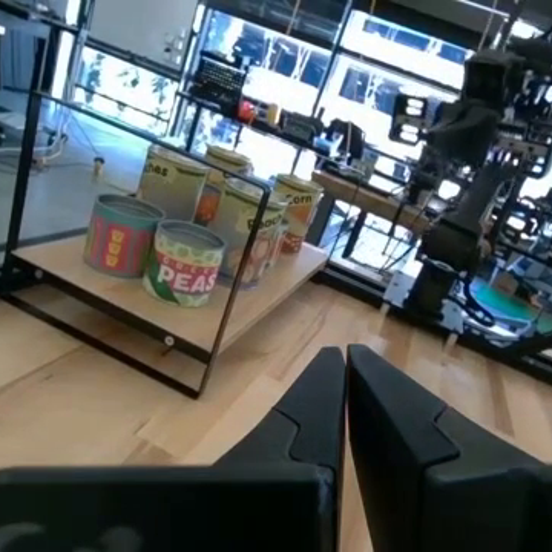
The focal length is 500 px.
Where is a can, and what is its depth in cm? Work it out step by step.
Pixel: (128, 216)
Edge pixels: (108, 273), (133, 198)
Size in pixels = √((133 - 108)² + (273 - 198)²) = 79 px
Real size ≈ 7.5 cm
Depth = focal length × real size / size in pixels = 500 × 7.5 / 79 = 47.5 cm
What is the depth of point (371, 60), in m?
3.718
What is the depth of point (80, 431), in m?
0.325
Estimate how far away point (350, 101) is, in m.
3.811
